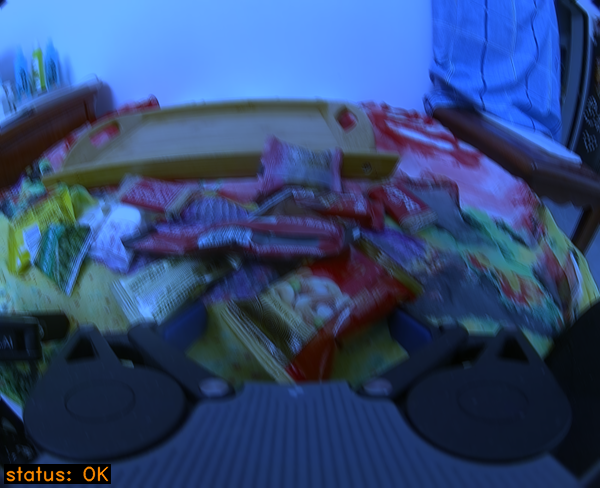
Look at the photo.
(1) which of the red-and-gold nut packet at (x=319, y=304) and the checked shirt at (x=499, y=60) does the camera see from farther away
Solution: the checked shirt
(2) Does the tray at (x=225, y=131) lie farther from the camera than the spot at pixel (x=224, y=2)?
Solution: nope
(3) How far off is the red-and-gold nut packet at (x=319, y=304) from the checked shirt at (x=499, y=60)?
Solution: ~835 millimetres
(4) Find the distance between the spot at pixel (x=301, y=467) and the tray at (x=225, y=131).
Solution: ~343 millimetres
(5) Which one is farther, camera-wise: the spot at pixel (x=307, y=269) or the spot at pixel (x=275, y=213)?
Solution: the spot at pixel (x=275, y=213)
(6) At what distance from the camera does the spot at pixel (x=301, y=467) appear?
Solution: ~34 millimetres
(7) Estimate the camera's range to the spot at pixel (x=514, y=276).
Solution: ~167 millimetres
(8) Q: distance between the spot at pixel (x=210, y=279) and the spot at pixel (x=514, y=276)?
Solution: ~218 millimetres
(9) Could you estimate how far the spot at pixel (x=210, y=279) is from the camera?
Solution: ~156 millimetres
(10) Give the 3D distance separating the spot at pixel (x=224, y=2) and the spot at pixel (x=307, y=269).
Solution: ~742 millimetres
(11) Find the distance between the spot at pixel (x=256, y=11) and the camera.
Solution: ~525 millimetres
